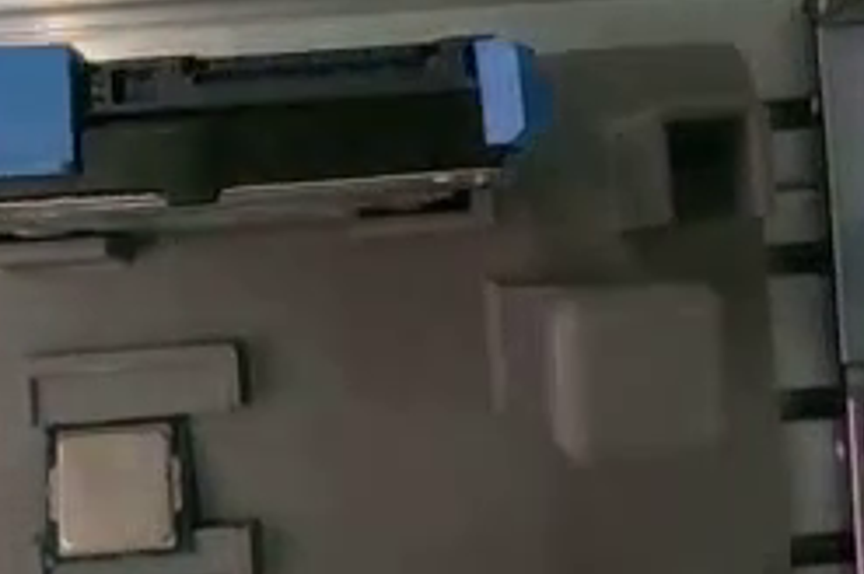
Tell me if the small silver chip would slide into a 3 inches opening without touching the sides.
Options: No | Yes
=> Yes
From this vantage point, how far off is the small silver chip?
Options: 8 inches | 14 inches
=> 14 inches
